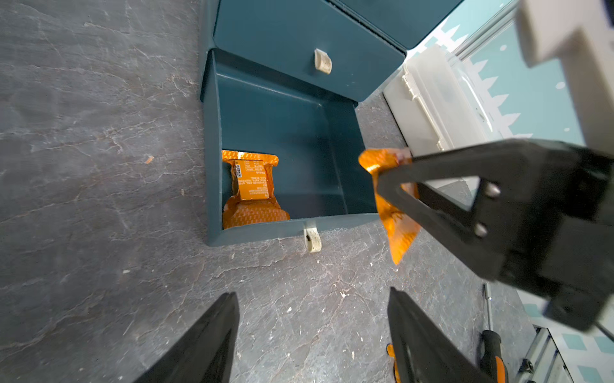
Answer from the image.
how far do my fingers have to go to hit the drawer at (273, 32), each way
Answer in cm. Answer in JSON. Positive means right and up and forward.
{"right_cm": -3.0, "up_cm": 11.5, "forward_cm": 15.3}
